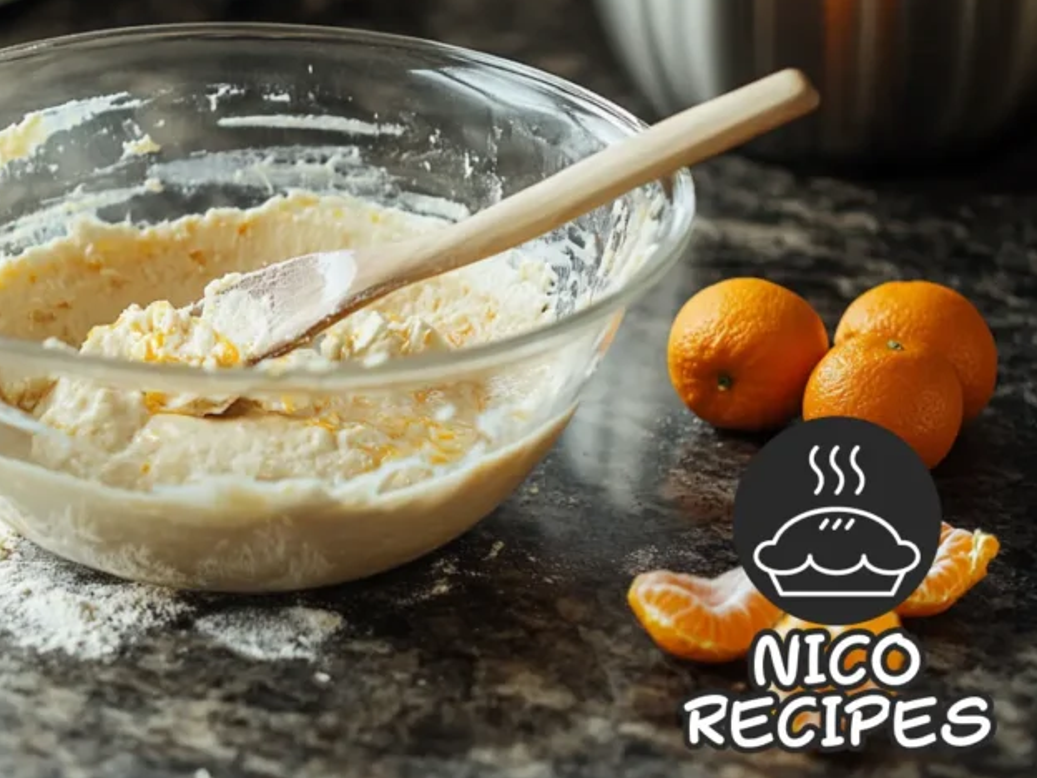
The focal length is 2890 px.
What width must the gripper clear to close on the whole orange at column 745, row 353 in cm? Leave out the unit. 5.5
I'm wondering whether the orange segment at column 700, row 612 is less wide than 1 cm. Yes or no? No
Which is nearer in depth, the glass mixing bowl or the orange segment at column 700, row 612? orange segment
Need to know how long the orange segment at column 700, row 612 is before moving on. Give it in cm. Leave out the unit. 4.4
